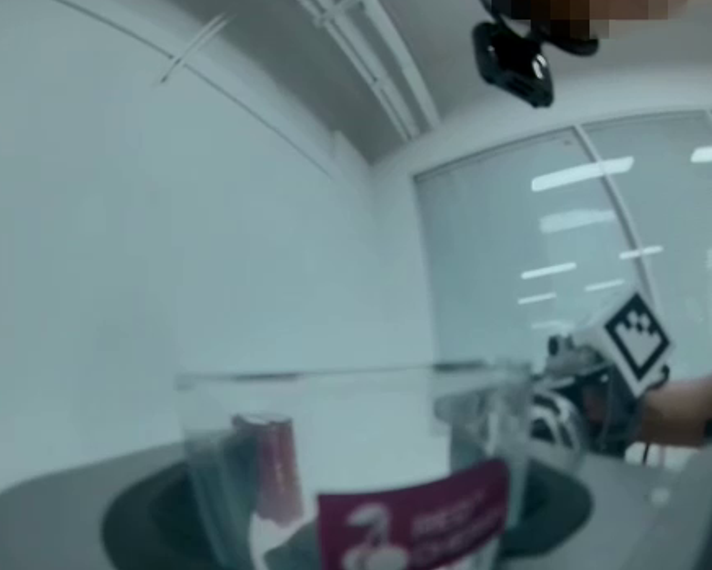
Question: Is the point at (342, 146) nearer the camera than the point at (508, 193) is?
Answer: no

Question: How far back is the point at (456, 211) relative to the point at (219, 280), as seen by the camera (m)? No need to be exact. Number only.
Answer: 0.7

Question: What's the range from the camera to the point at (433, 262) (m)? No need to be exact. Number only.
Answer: 1.3

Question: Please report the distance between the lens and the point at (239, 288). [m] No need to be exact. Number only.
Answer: 0.7

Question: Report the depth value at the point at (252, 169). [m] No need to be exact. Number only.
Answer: 0.8

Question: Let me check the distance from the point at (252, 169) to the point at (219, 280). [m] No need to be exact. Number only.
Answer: 0.4

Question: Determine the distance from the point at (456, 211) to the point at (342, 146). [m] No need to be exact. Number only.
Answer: 0.8

